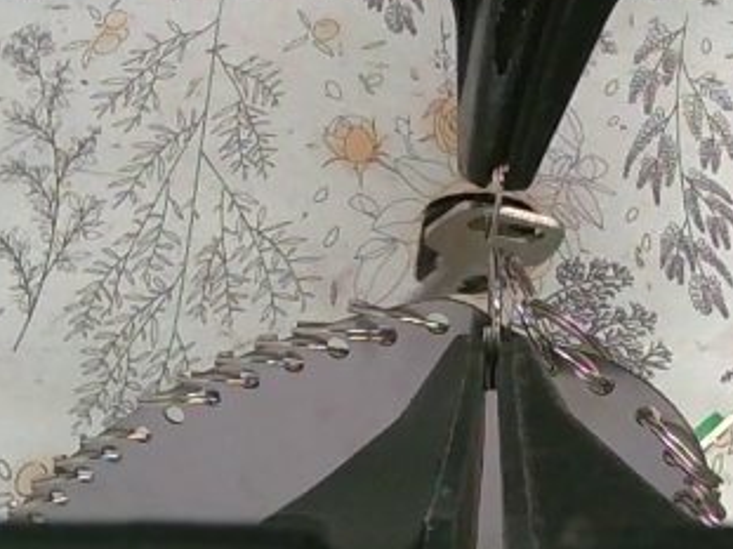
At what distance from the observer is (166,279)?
0.955 feet

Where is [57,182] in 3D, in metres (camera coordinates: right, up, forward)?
(-0.098, 0.030, 0.311)

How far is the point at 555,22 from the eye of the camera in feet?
0.426

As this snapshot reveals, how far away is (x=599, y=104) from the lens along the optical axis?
0.292 m

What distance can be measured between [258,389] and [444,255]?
0.136ft

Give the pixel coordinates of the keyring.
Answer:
[317,413]

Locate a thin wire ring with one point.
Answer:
(496, 255)

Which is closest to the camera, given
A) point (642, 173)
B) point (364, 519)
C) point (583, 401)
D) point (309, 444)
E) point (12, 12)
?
point (364, 519)

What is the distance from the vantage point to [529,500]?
0.270ft

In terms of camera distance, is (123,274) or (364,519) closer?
(364,519)

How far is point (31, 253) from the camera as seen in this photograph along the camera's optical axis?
0.302 meters

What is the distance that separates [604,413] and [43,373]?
0.191m

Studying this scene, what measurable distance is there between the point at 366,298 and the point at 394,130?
0.192 ft

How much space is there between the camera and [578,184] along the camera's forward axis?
0.281 metres

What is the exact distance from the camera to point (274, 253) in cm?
28.9

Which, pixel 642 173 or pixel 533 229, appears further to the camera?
pixel 642 173

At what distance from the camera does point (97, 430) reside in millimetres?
275

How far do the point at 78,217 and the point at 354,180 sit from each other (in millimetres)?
88

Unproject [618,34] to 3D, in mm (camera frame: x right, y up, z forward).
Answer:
(86, 82, 301)
